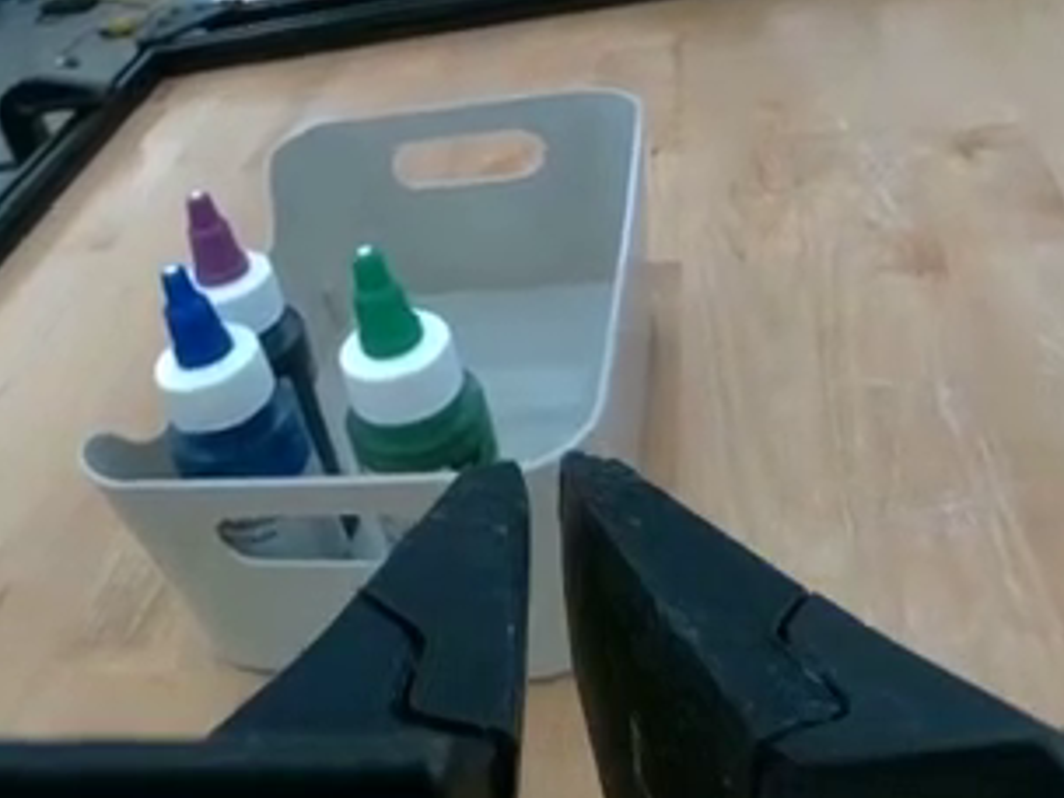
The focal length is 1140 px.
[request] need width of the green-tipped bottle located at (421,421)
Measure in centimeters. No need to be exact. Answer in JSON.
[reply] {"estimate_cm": 3}
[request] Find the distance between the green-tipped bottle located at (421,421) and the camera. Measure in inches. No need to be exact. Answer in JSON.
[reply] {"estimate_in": 10}
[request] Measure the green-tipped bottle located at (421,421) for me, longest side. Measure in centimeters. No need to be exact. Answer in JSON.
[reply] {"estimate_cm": 5}
